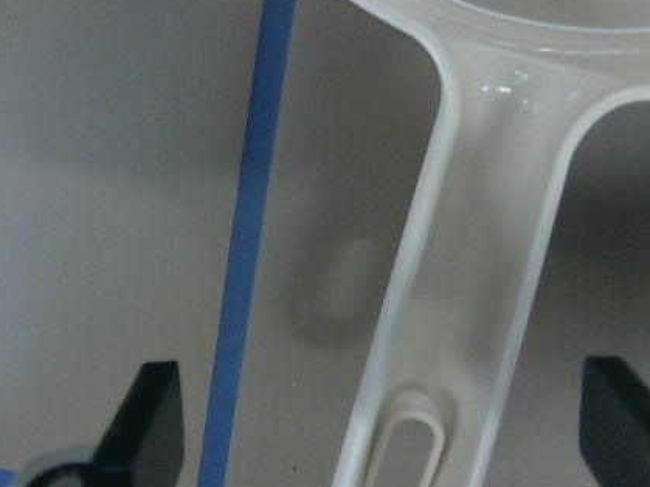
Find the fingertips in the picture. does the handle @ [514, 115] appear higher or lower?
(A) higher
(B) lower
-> A
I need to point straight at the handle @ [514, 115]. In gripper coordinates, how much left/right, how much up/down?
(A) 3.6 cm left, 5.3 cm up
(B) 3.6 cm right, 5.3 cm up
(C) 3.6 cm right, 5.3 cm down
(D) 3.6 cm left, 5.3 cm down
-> B
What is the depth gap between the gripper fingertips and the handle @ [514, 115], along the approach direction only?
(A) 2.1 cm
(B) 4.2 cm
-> B
